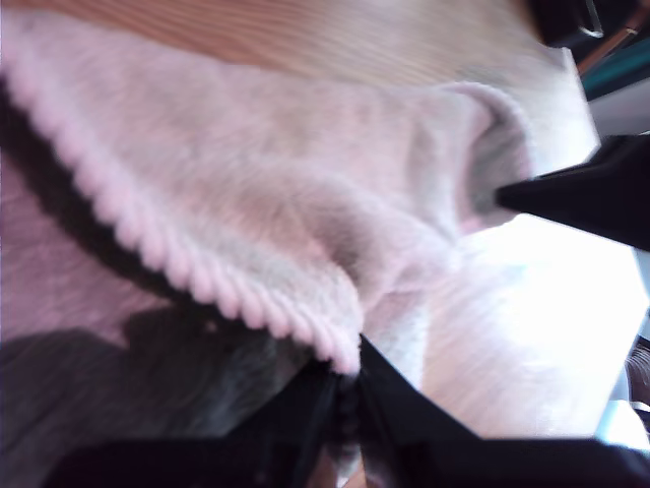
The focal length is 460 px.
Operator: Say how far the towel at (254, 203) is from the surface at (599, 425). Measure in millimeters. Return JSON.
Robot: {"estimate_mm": 390}
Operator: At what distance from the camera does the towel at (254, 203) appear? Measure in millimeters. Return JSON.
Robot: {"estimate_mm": 154}
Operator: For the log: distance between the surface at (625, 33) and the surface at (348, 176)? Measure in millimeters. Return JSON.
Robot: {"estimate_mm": 943}
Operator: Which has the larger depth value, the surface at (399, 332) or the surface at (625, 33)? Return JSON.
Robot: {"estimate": "surface at (625, 33)"}
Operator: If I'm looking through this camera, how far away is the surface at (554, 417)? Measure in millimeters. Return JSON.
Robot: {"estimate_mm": 325}
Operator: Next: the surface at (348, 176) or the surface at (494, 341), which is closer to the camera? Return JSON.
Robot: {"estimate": "surface at (348, 176)"}
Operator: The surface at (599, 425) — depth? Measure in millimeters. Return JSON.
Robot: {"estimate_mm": 397}
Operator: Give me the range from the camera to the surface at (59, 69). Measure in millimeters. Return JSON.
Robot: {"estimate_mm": 126}
